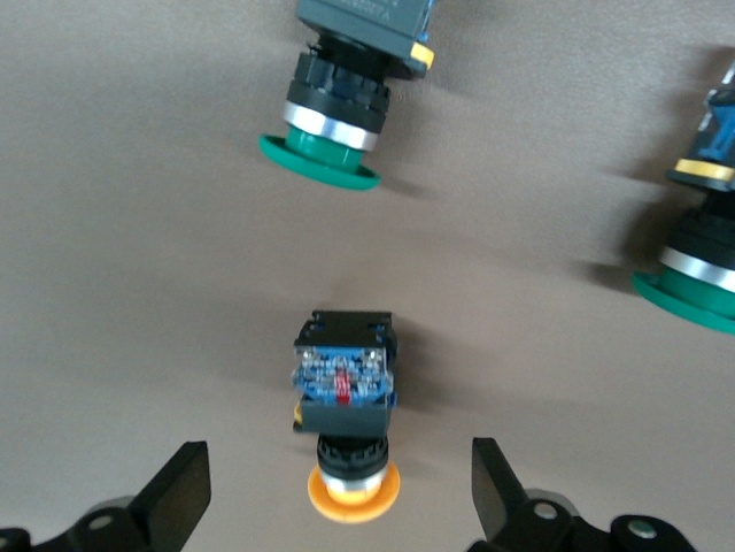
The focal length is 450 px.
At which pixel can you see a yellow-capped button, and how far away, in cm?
[343,385], 15.9 cm

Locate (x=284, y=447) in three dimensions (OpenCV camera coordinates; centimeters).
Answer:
(-4.1, 7.9, 21.1)

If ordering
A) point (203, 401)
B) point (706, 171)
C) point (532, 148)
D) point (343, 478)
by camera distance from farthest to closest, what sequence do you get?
point (203, 401) > point (343, 478) > point (532, 148) > point (706, 171)

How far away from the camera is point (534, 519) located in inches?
4.00

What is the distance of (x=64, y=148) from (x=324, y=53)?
0.365 feet

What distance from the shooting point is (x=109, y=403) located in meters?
0.212

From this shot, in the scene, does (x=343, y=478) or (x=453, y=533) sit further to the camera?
(x=453, y=533)

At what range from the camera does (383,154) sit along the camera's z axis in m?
0.152

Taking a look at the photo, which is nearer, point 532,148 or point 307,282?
point 532,148

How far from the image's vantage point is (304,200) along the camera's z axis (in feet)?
0.531

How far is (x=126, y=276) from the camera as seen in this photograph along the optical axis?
0.183m

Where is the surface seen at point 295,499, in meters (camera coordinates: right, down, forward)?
(-0.038, 0.110, 0.224)

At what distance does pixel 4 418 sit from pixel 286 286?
173 millimetres

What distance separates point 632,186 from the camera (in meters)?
0.147

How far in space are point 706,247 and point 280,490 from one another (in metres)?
0.206

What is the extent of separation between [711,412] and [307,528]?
0.194m

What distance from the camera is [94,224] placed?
0.573 feet

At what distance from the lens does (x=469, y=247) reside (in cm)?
16.2
